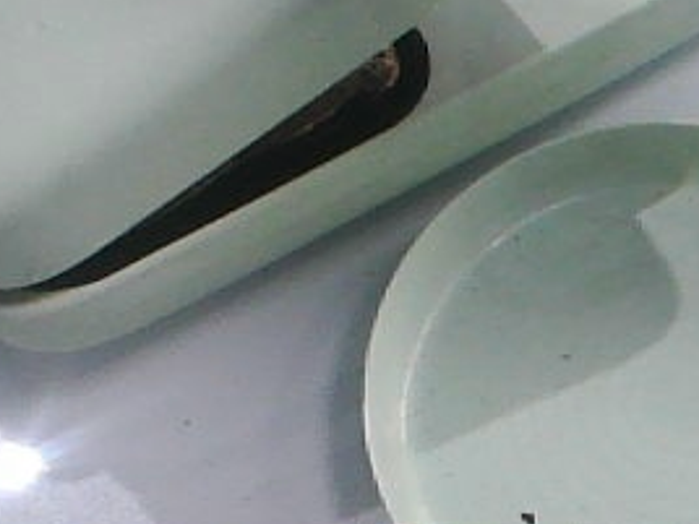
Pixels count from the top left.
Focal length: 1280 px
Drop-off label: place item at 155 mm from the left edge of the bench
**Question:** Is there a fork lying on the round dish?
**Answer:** No, there isn't.

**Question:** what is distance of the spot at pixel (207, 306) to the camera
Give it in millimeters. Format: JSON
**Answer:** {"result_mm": 414}

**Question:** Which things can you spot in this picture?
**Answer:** There are two pale dishes, a long dark tapered object in one of them, and a greyish surface with a bright glare.

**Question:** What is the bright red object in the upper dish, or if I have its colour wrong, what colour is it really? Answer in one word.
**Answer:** Black

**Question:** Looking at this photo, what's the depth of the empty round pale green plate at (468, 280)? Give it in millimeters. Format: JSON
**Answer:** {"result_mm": 398}

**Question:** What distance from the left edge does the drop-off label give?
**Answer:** 155 mm

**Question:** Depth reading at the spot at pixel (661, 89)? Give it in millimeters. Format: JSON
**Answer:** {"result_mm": 435}

